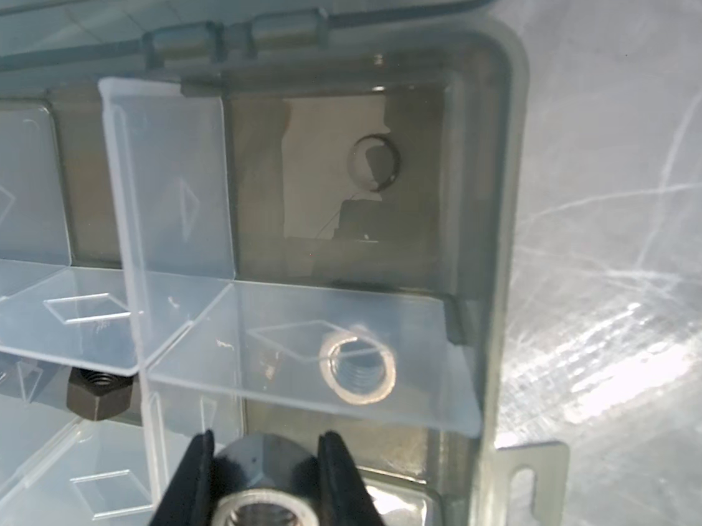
### Work out how far the grey organiser box @ (497, 241) is from the camera's viewpoint. Measure in m. Digits only.
0.083

### Please tell me the depth of the black nut @ (99, 391) as seen from the camera. Measure in m. Digits only.
0.144

### What's the distance from my viewpoint to the spot at pixel (246, 264)? Measure in m. Digits only.
0.142

